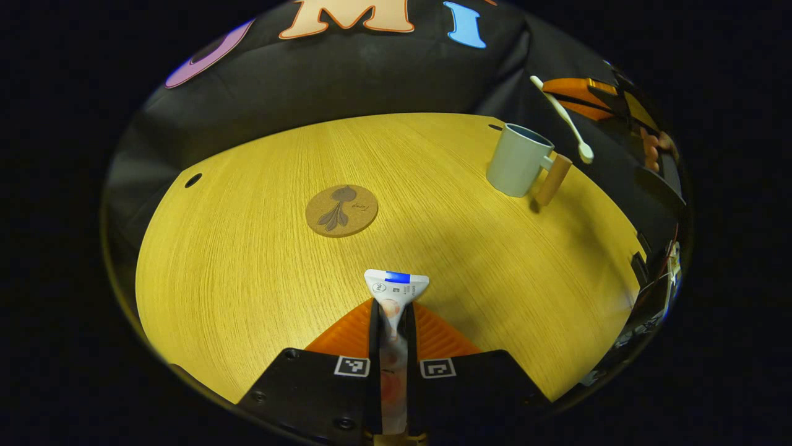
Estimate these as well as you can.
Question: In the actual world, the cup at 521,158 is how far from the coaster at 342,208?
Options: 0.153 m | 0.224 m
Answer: 0.224 m

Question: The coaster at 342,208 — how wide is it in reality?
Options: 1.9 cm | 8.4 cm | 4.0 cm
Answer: 8.4 cm

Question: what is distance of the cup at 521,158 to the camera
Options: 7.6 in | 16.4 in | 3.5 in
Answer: 7.6 in

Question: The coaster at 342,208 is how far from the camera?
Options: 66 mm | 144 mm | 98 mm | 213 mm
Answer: 213 mm

